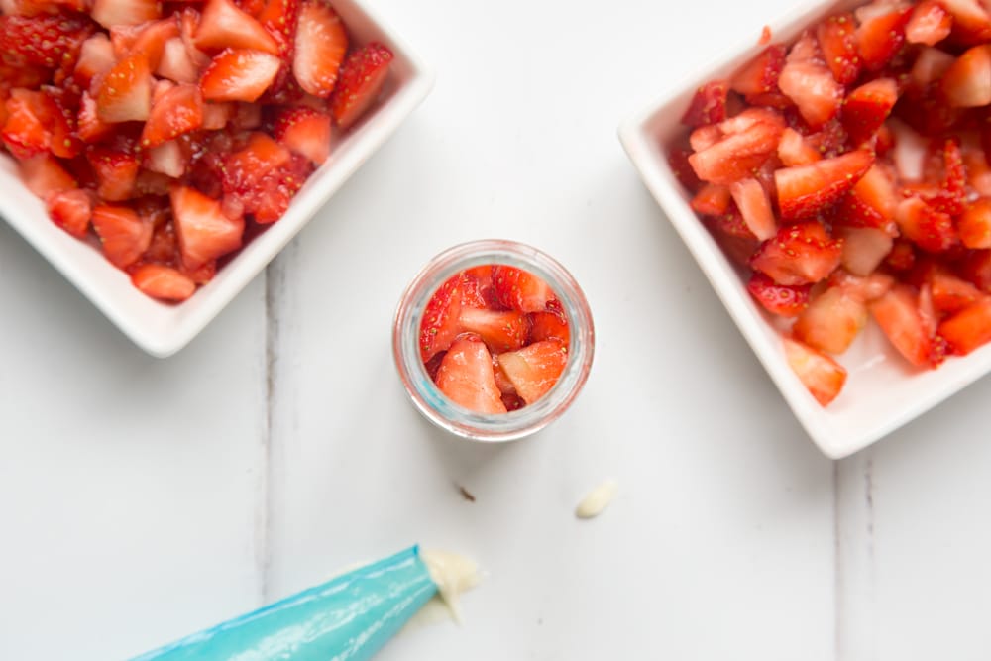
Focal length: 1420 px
How far does the camera sit from the chopped strawberry at x=739, y=148? Reply in plain English. It's 42.4 cm away.
Checking: how far is the glass jar at x=430, y=389 from my camera right now? Reply in plain English. Its depth is about 39.7 cm.
Give me the depth of the diced strawberry piece at x=811, y=83. Reply in plain English. Its depth is about 42.6 cm.
Compute the depth of the spot at x=22, y=469 in camera coordinates. Reply in plain English. It's roughly 46.0 cm from the lens.
What's the camera's distance to the spot at x=617, y=358? Reply in plain English. Somewhere near 46.1 cm.
So how far away from us is the spot at x=285, y=420 in this picture? Reply in plain English. Roughly 46.3 cm from the viewpoint.
Let me know the depth of the spot at x=990, y=61. Reply in plain English. 42.5 cm, roughly.
